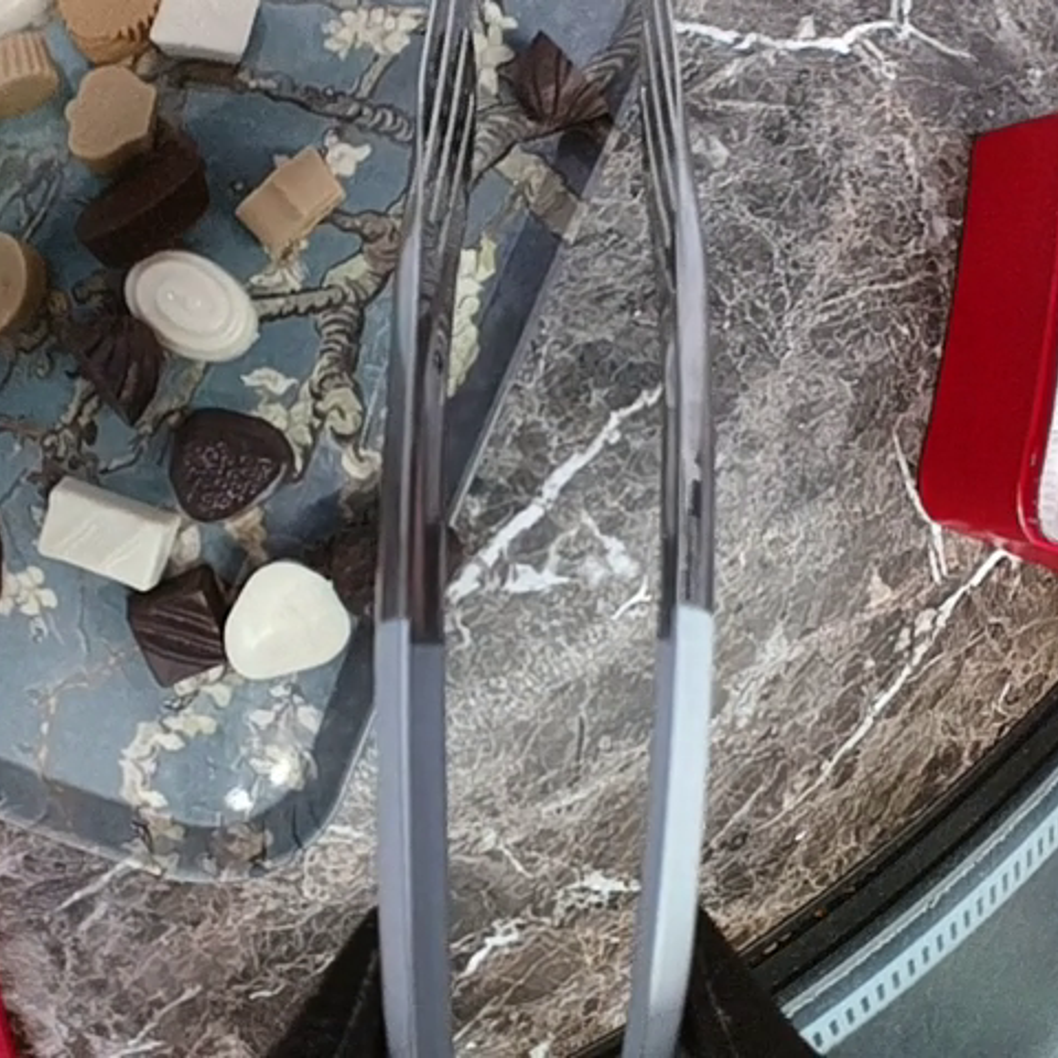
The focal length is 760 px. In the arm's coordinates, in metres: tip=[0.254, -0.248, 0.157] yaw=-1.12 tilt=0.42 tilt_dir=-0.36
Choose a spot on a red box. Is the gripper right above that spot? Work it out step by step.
Red box: at (984, 450)
Spot straight below the gripper: (388, 655)
Gap right in the image: about 0.208 m
Gap up in the image: about 0.060 m
Image right, in the arm's axes = (cos(yaw), sin(yaw)) = (cos(-1.12), sin(-1.12)) = (0.436, -0.900)
Image up, in the arm's axes = (-sin(yaw), cos(yaw)) = (0.900, 0.436)
Move = gap right * image right + gap up * image up = 0.208 * (0.436, -0.900) + 0.060 * (0.900, 0.436) = (0.145, -0.161) m
Target = tip + move = (0.254, -0.248) + (0.145, -0.161) = (0.399, -0.409) m
Length of the move = sqrt(0.145^2 + (-0.161)^2) = 0.217 m
Lined up (within 0.02 m)? 0.217 >= 0.02, so no
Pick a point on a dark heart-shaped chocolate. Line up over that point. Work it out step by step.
Dark heart-shaped chocolate: at (230, 461)
Spot straight below the gripper: (388, 655)
Gap right in the image: about -0.041 m
Gap up in the image: about 0.061 m
Image right, in the arm's axes = (cos(yaw), sin(yaw)) = (cos(-1.12), sin(-1.12)) = (0.436, -0.900)
Image up, in the arm's axes = (-sin(yaw), cos(yaw)) = (0.900, 0.436)
Move = gap right * image right + gap up * image up = -0.041 * (0.436, -0.900) + 0.061 * (0.900, 0.436) = (0.037, 0.063) m
Target = tip + move = (0.254, -0.248) + (0.037, 0.063) = (0.291, -0.185) m
Length of the move = sqrt(0.037^2 + 0.063^2) = 0.073 m
Lined up before the move (within 0.02 m)? 0.073 >= 0.02, so no
